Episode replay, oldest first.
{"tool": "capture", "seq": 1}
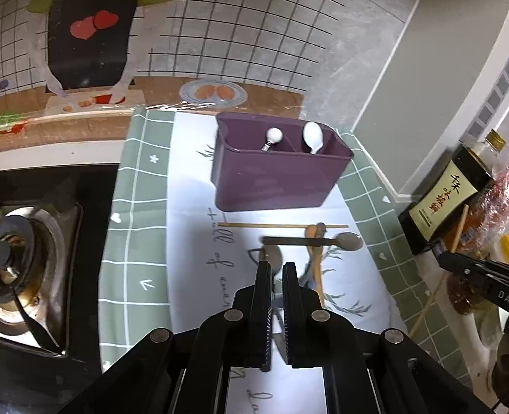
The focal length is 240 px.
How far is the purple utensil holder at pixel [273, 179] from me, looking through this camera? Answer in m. 0.304 m
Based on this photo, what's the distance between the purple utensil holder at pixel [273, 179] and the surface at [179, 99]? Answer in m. 0.221 m
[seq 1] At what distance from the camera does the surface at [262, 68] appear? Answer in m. 0.351 m
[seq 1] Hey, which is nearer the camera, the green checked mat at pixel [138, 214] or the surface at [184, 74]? the green checked mat at pixel [138, 214]
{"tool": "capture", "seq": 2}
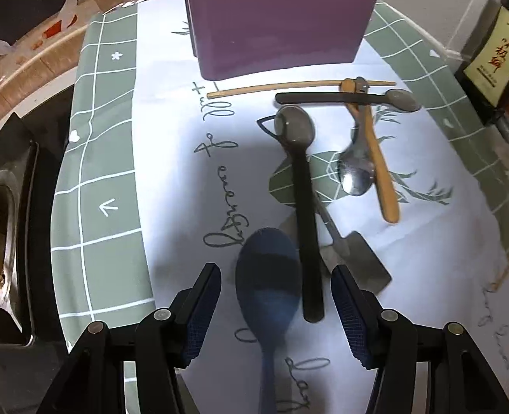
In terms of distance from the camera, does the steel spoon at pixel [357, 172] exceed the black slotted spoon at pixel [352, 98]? no
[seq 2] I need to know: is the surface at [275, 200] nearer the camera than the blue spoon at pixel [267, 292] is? no
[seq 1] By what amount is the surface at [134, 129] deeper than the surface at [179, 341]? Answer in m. 0.259 m
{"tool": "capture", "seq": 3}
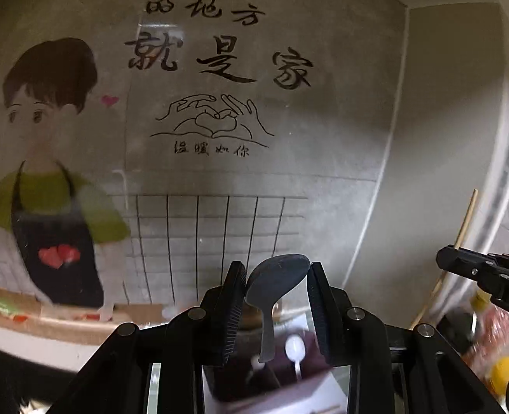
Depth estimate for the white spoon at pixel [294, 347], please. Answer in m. 0.327 m
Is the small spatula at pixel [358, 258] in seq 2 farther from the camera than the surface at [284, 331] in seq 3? no
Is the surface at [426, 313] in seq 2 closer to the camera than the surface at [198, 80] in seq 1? yes
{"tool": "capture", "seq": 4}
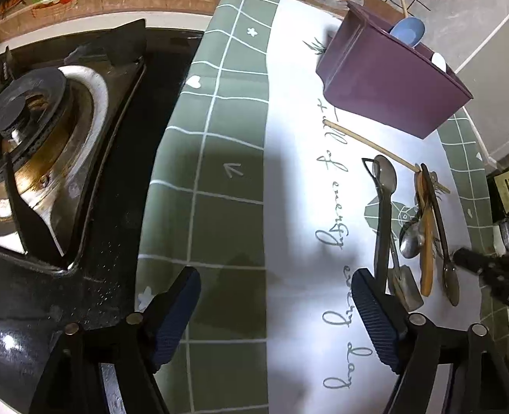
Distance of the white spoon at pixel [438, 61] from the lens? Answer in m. 0.205 m
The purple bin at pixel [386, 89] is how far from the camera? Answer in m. 0.203 m
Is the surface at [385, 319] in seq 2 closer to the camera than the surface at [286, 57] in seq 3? yes
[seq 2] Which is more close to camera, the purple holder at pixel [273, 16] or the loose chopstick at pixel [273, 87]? the purple holder
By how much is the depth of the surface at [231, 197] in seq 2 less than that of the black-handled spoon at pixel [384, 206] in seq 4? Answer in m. 0.044 m
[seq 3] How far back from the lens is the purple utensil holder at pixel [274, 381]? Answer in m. 0.269 m
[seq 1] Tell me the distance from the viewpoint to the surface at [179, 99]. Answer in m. 0.363 m
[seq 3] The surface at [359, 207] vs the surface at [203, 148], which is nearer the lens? the surface at [203, 148]
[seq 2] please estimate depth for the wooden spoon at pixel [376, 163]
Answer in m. 0.161 m
